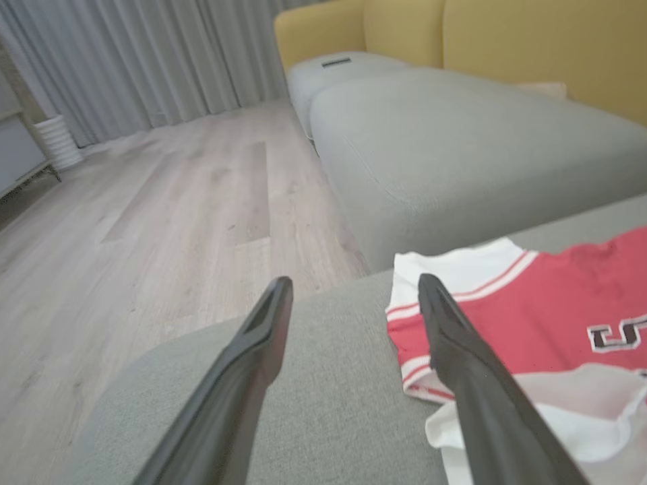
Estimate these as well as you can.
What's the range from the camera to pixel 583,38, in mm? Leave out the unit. 704
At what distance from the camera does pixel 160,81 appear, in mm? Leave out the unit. 3175
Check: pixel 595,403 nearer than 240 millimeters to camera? yes
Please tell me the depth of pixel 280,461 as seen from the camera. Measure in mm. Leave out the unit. 210
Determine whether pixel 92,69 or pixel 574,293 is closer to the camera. pixel 574,293
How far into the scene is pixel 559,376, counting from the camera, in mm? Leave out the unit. 171
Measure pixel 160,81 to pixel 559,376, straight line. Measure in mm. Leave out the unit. 3753
